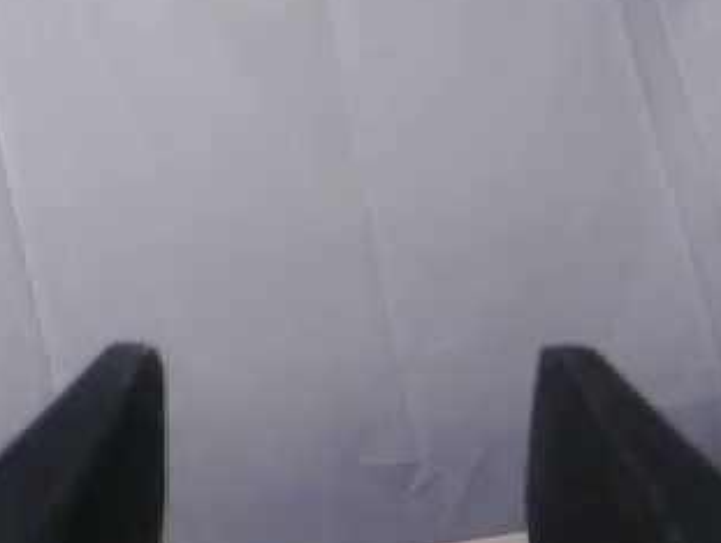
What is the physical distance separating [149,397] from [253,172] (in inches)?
27.05

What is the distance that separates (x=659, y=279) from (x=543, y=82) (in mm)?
161

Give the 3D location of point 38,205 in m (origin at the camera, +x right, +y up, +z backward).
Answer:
(-0.227, 0.047, -0.806)

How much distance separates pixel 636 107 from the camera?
0.771 metres

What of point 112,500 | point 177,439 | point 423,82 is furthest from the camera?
point 177,439

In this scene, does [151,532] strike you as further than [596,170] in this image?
No

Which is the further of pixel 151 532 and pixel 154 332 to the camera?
pixel 154 332

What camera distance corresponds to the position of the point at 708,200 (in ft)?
2.587

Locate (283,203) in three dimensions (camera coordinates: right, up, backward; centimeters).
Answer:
(-5.3, 4.7, -79.6)

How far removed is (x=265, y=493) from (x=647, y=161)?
1.176 feet

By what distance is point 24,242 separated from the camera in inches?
32.03

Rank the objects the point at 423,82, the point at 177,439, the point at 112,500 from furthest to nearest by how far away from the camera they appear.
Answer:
the point at 177,439
the point at 423,82
the point at 112,500

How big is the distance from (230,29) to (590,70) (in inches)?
9.69

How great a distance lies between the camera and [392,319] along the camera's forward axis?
2.670 feet

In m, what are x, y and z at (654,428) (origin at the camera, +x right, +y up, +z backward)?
(0.025, -0.013, -0.101)

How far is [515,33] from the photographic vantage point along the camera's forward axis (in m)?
0.758

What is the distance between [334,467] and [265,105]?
0.264 meters

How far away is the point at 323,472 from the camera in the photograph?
2.767ft

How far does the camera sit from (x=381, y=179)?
0.789 meters

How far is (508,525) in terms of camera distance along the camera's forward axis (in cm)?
85.0

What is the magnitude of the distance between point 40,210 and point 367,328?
245mm

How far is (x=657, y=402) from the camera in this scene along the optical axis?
82.7cm

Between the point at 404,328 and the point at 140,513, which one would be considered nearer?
the point at 140,513
